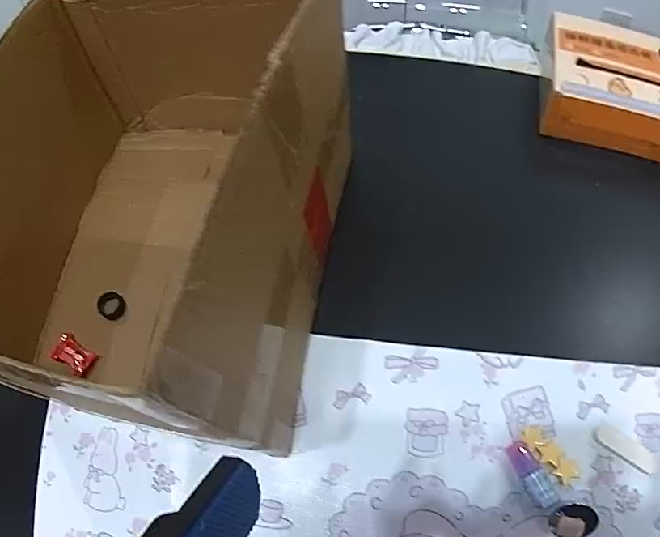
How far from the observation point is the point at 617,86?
1.335ft

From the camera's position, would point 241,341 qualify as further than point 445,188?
No

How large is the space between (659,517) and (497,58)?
88.1 cm

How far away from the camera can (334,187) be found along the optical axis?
418 millimetres

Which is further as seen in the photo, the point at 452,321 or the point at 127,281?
the point at 127,281

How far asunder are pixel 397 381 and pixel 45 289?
34.7cm

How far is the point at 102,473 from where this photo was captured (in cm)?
37.8

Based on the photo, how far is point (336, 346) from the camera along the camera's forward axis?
0.398 meters

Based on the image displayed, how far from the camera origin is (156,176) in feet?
1.587

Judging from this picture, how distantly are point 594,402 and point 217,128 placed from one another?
0.439m

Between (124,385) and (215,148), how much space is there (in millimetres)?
239

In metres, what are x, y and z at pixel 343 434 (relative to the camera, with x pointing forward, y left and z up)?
(0.367, -0.007, -0.125)

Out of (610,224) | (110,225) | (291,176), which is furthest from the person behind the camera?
(110,225)

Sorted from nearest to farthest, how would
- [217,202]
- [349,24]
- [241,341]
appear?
1. [217,202]
2. [241,341]
3. [349,24]

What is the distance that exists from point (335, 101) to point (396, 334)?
18.8 centimetres

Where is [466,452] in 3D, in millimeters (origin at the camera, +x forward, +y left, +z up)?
(348, -99, -139)

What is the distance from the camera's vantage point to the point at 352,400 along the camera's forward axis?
37.7cm

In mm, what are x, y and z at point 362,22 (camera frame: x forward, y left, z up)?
(994, -42, 534)

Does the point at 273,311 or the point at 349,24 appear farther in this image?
the point at 349,24

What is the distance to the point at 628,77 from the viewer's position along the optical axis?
0.409 meters

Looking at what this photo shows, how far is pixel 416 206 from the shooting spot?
0.445m

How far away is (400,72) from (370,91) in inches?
1.81

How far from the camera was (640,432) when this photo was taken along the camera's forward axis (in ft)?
1.084
